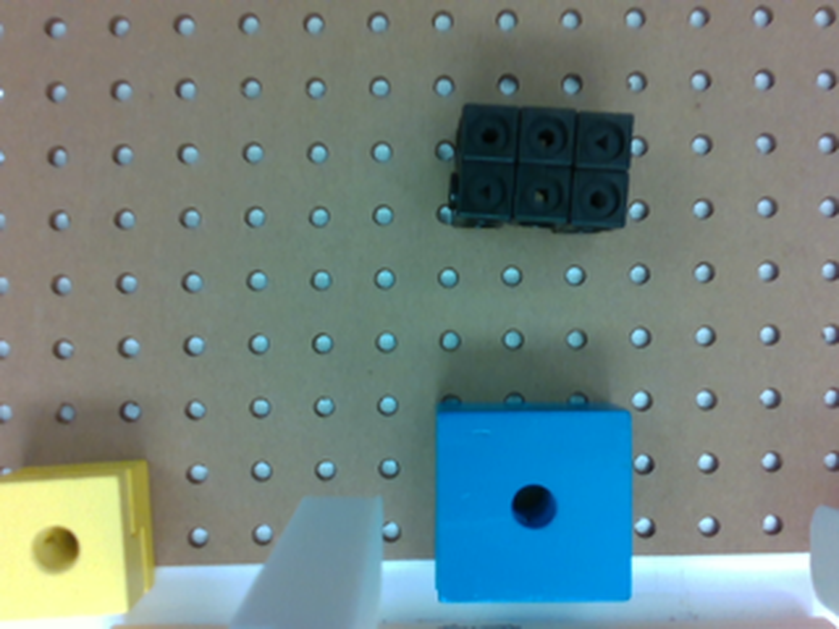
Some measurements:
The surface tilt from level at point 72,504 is 2 deg.
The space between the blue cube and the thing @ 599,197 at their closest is 6.3cm.
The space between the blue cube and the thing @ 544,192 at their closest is 6.3cm.
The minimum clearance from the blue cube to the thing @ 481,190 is 6.5cm.
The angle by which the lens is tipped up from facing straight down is 1 deg.
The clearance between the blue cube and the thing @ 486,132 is 8.6cm.
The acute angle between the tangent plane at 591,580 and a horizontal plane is 2 deg.
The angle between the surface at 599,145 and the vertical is 82 deg.
